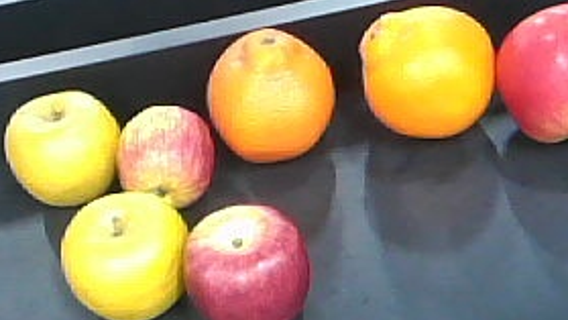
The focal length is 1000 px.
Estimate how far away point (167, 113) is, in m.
0.691
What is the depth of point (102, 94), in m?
0.759
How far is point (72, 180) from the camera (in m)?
0.693
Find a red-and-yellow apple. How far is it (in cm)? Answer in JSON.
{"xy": [167, 143], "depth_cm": 67.8}
